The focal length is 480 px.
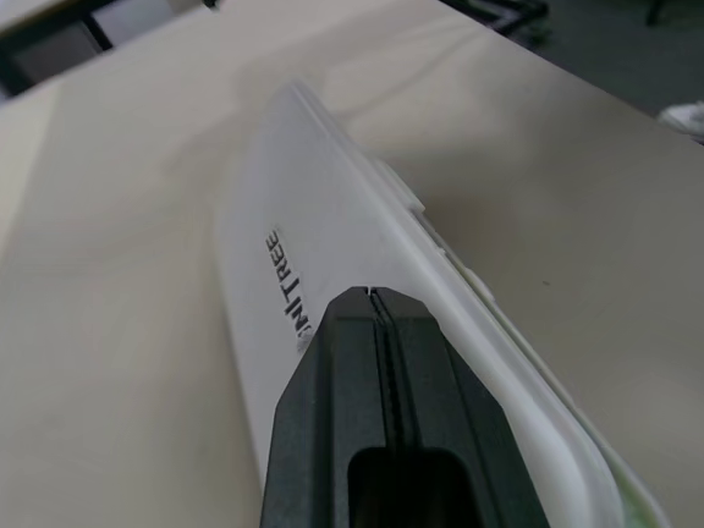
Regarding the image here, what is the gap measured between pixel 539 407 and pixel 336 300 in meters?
0.04

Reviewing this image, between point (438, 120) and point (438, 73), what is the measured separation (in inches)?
2.26

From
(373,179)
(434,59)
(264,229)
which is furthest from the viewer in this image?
(434,59)

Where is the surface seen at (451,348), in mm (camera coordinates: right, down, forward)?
(15, 13, 75)

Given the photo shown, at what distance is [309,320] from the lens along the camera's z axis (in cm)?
12.4

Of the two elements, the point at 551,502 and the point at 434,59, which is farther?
the point at 434,59

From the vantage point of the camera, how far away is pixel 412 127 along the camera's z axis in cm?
29.1

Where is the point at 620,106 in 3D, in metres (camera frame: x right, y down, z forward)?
(0.135, -0.079, 0.246)

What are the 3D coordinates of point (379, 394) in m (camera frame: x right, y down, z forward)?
(0.004, 0.017, 0.064)

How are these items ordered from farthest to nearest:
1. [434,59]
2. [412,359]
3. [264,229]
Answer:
[434,59], [264,229], [412,359]

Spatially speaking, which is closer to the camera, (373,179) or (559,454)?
(559,454)

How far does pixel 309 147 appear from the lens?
161 millimetres

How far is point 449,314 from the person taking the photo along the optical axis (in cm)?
9.9

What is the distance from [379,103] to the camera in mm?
324

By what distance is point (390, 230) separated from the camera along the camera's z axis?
0.12 meters

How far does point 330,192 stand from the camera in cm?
14.4

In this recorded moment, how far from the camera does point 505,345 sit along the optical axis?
9.2 cm

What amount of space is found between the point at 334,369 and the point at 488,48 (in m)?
0.32

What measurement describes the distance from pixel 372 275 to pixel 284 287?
3.6 centimetres

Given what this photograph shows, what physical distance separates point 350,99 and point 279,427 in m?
0.31

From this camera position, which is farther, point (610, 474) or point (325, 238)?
point (325, 238)

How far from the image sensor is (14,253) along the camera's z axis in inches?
13.42

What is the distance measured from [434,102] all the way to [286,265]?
0.20m
